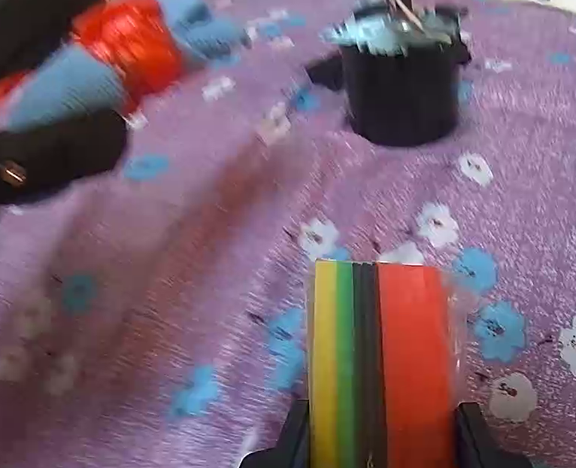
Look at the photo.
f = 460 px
[request] In the actual world, the surface at column 359, row 129 is how far from the surface at column 283, row 435?
A: 11 cm B: 16 cm
[reply] B
[request] How much distance separates the camera from the surface at column 359, row 129?
A: 23 cm B: 15 cm
[reply] A
[request] Out of the surface at column 285, row 390 and the surface at column 529, row 424, which is closer in?
A: the surface at column 285, row 390 B: the surface at column 529, row 424
[reply] B
[request] i need the depth for the surface at column 488, row 129
A: 21 cm B: 9 cm C: 14 cm
[reply] A
